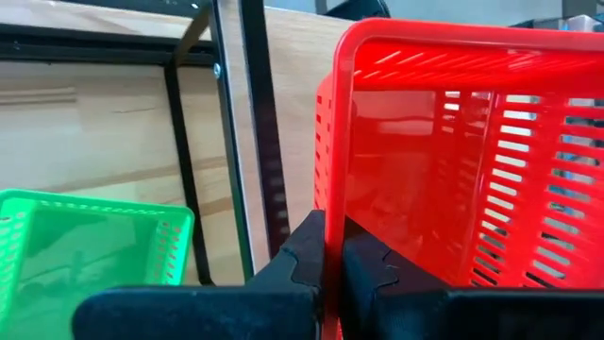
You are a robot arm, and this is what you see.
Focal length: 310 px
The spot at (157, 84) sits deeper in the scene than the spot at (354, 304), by 19.3cm.
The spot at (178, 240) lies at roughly 23.8cm from the camera.
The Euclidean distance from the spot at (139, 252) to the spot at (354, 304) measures 24.6cm.
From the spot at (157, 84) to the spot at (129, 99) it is 2.7cm.
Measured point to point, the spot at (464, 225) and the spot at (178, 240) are 20.4cm apart.
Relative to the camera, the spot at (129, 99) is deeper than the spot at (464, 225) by 6.9cm.
